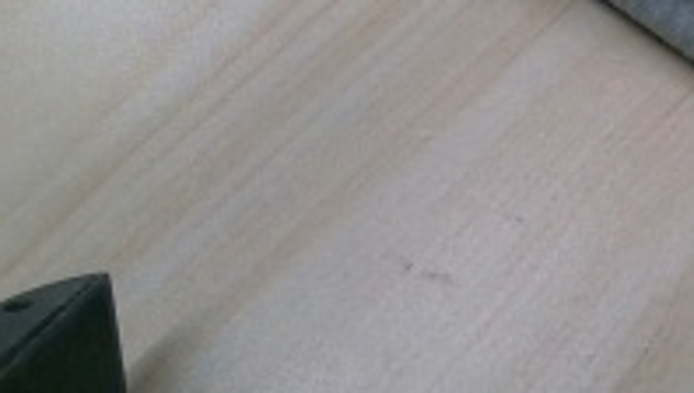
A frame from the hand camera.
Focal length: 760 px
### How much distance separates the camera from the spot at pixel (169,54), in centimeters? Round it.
Estimated at 13 cm.

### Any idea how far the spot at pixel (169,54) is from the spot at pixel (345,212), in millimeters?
Best guess: 42 mm.

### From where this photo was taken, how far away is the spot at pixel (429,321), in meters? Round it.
That's 0.10 m.

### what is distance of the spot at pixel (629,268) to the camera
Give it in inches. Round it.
I'd say 4 in.

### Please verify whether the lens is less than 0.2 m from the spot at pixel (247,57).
yes

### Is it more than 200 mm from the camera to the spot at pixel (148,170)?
no

